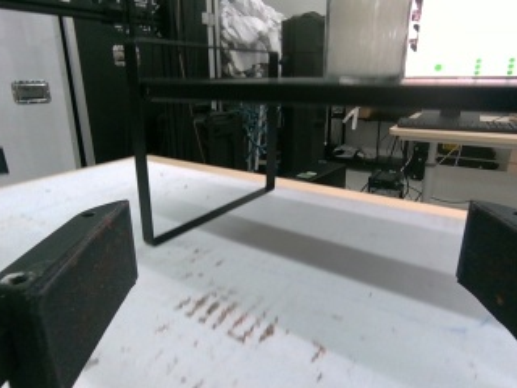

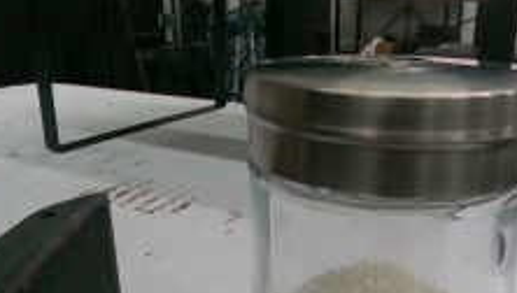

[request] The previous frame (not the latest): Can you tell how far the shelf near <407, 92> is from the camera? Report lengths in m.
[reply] 0.177 m
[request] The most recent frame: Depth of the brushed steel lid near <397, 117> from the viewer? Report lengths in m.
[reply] 0.062 m
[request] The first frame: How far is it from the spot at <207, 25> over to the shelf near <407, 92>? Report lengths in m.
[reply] 2.515 m
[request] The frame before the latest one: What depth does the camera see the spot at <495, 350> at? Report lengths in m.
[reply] 0.205 m
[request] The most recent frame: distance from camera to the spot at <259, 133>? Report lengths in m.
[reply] 0.076 m
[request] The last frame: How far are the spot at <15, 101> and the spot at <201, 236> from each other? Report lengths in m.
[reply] 0.449 m
